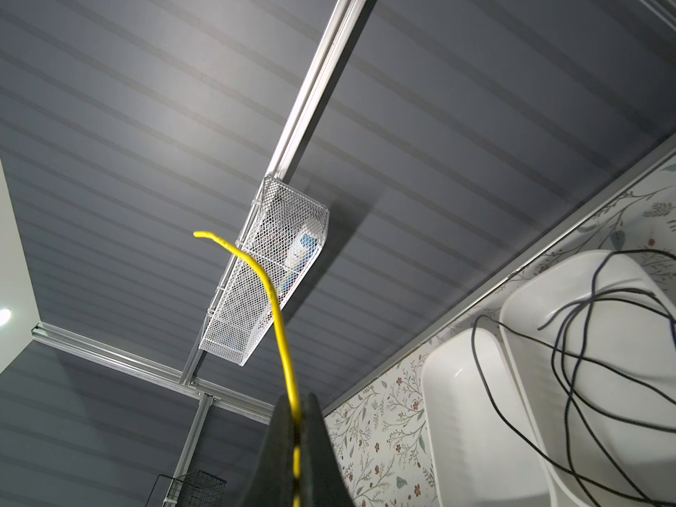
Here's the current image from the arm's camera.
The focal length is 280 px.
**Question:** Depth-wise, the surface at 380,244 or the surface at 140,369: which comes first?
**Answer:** The surface at 380,244

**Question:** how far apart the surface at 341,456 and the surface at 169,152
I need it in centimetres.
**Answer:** About 80.1 cm

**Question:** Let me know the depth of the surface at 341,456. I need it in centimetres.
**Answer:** About 77.8 cm

